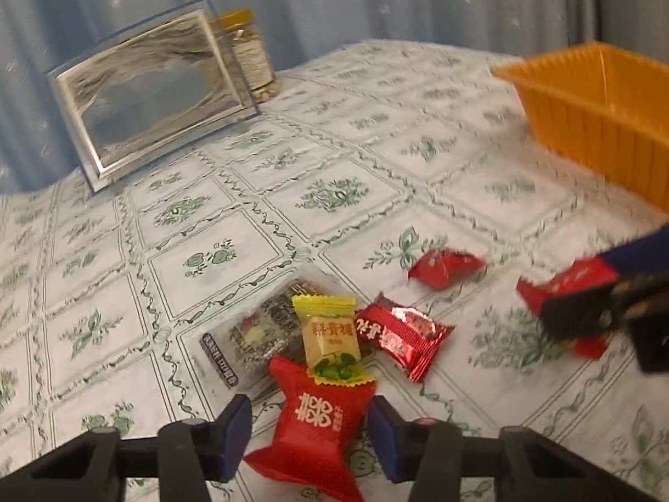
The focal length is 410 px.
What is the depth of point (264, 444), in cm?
17.5
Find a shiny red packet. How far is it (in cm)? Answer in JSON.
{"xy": [401, 336], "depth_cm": 18.0}
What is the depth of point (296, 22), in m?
0.632
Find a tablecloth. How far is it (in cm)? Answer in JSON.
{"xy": [190, 188], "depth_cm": 36.2}
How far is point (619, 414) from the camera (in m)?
0.135
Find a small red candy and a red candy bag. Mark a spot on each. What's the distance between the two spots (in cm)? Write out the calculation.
Small red candy: at (445, 268), depth: about 20.0 cm
Red candy bag: at (319, 427), depth: about 14.6 cm
Difference across the image: about 9.1 cm
Depth difference = 20.0 - 14.6 = 5.4 cm
Distance = sqrt(difference across the image^2 + depth difference^2) = sqrt(9.1^2 + 5.4^2) = 10.6 cm
